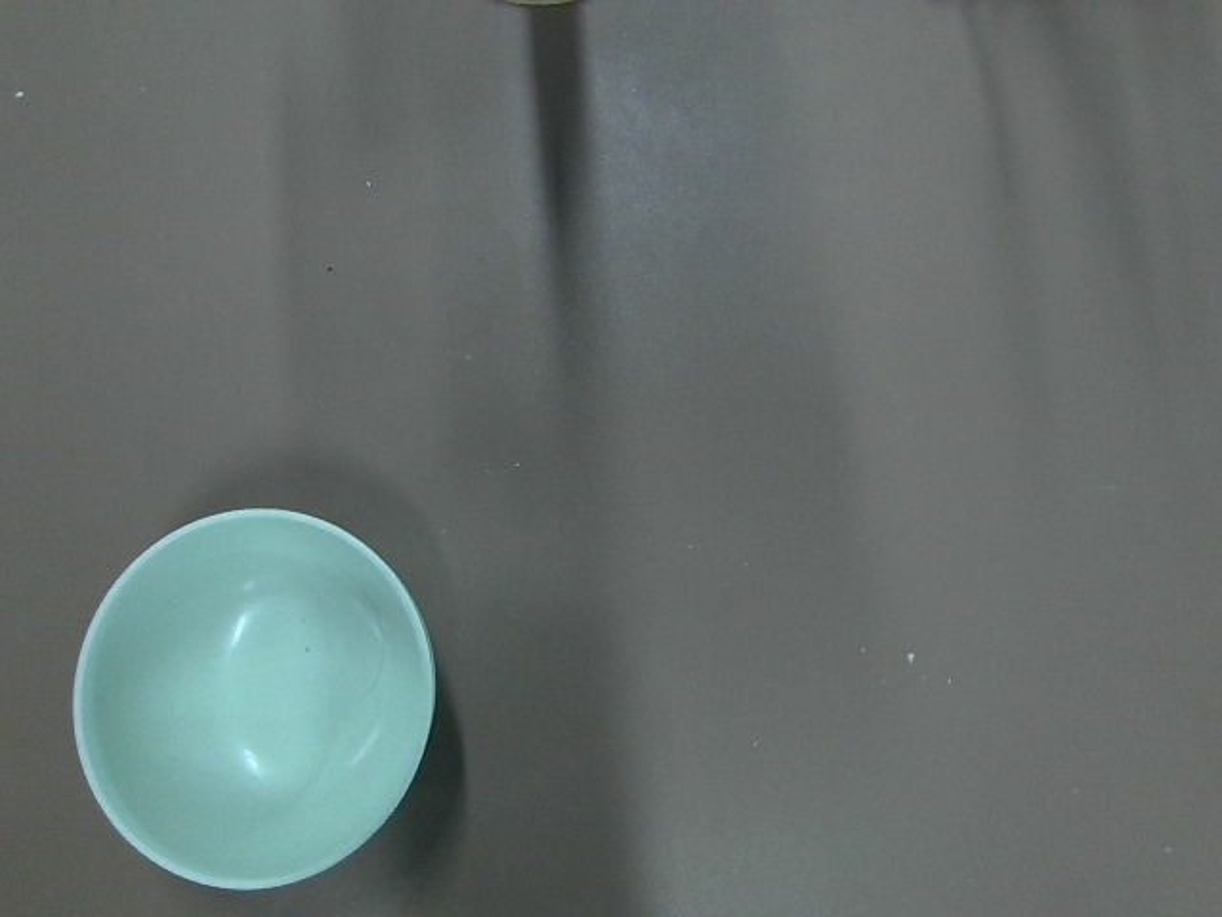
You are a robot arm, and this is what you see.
Let me know whether the top bowl near x=252, y=696 exceeds 30 cm in width. Answer in JSON.
Answer:
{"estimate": false}
Distance of the top bowl near x=252, y=696 from the lens? Answer in cm. Answer in JSON.
Answer:
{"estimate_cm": 37.1}
